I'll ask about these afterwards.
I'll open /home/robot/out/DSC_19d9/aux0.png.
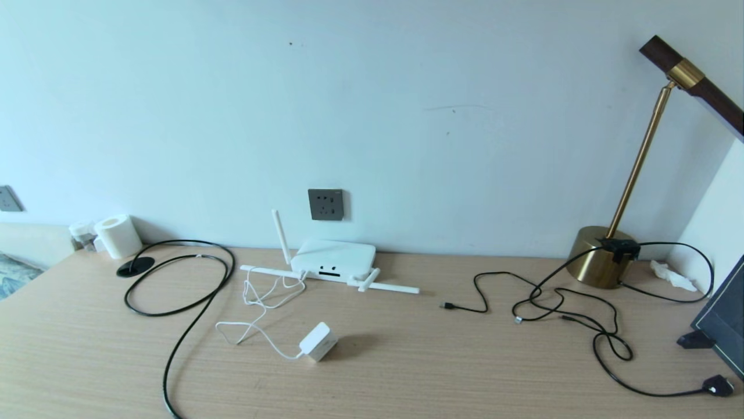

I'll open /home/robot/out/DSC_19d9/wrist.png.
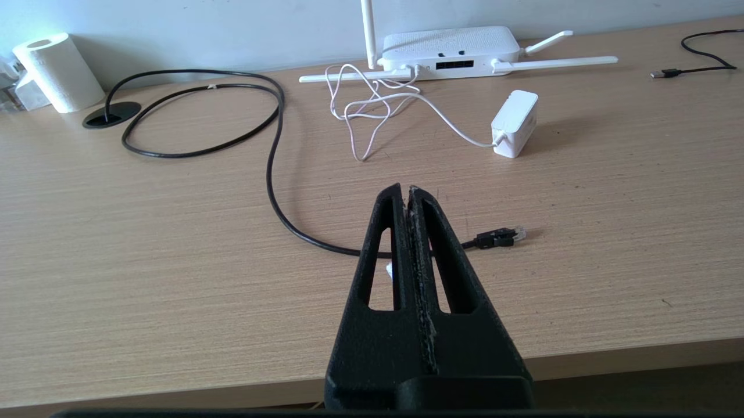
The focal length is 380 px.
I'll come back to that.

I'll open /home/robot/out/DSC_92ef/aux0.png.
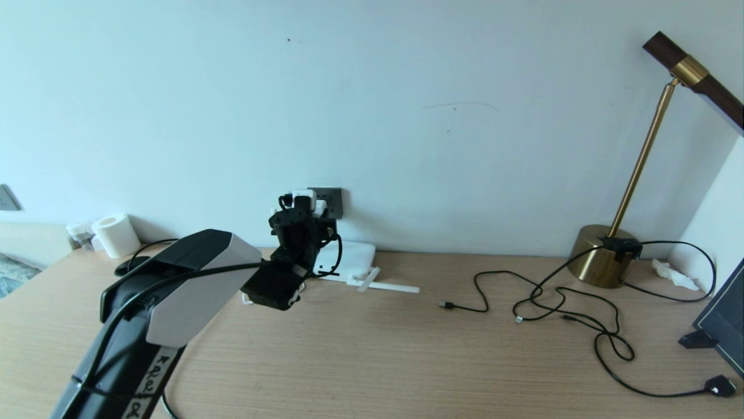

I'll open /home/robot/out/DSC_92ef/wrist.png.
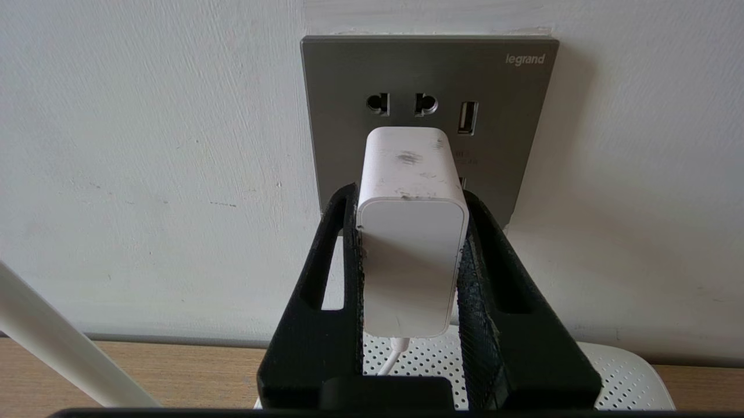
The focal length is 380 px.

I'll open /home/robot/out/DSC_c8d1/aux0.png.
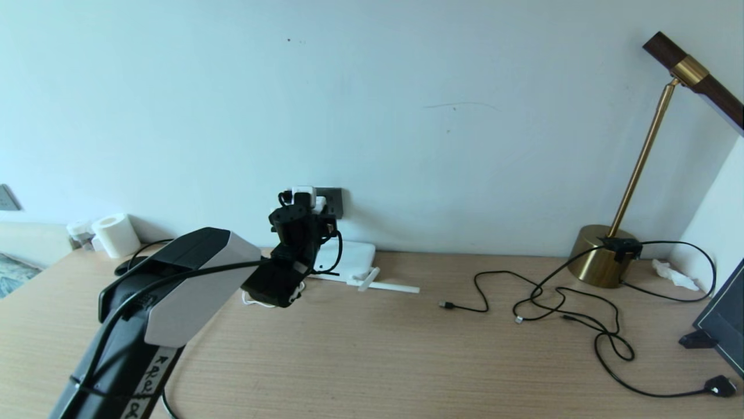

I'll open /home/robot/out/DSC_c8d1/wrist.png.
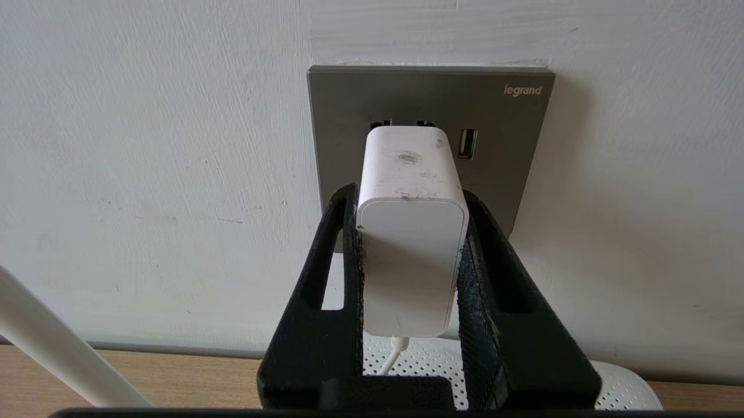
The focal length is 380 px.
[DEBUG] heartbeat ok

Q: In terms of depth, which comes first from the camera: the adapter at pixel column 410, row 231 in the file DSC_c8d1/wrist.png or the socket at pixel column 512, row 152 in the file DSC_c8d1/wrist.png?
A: The adapter.
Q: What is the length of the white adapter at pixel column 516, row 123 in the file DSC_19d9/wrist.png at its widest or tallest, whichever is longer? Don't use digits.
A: Seventy-three millimetres.
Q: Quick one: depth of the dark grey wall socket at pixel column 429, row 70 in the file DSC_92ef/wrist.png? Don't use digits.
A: One hundred twenty-five millimetres.
